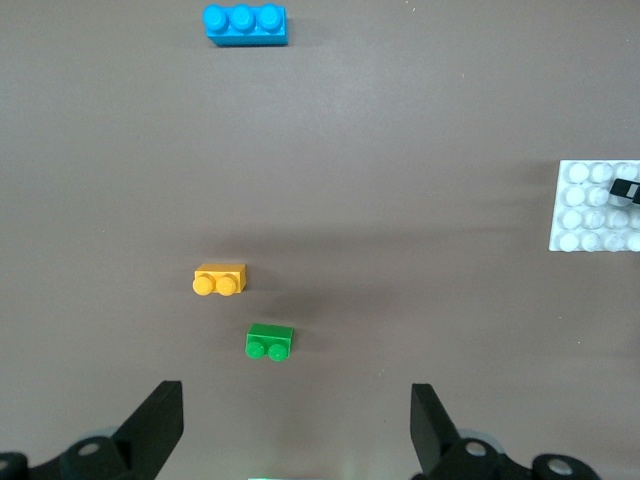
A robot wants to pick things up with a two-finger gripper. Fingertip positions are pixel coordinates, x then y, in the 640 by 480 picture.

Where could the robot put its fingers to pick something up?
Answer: [[208, 298], [232, 257]]

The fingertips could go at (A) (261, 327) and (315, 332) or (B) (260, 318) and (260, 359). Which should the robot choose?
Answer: B

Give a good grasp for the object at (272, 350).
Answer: [[242, 335], [296, 342]]

